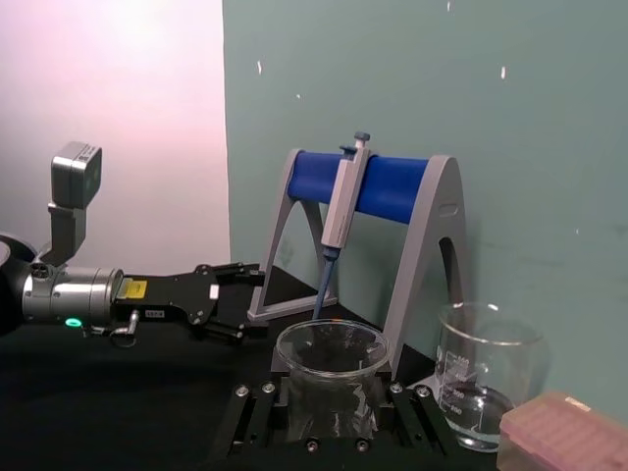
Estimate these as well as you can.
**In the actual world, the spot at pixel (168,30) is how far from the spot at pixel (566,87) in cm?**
91.7

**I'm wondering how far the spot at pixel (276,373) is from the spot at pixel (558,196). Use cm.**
34.5

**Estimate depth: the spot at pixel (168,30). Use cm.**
94.8

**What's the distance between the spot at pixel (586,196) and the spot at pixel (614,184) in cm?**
2.4

